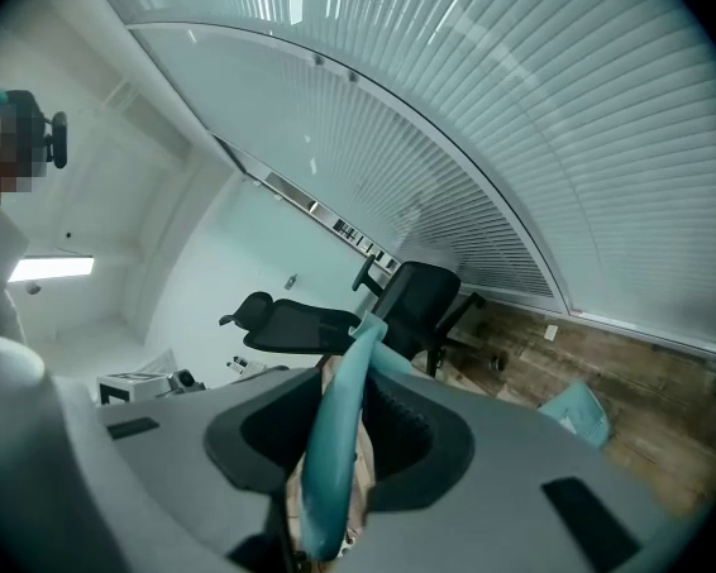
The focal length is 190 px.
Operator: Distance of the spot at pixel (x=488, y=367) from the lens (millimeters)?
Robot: Depth: 782 millimeters.
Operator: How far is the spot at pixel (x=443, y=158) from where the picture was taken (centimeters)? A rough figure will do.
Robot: About 42 centimeters from the camera.
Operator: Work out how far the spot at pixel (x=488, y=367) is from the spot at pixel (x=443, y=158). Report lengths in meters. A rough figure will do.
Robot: Roughly 0.90 meters.
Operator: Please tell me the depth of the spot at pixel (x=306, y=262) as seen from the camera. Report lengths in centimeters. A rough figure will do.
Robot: Roughly 228 centimeters from the viewpoint.
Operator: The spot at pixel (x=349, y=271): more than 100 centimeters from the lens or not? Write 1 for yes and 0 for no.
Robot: 1
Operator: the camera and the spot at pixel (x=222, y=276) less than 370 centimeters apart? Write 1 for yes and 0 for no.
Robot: 1
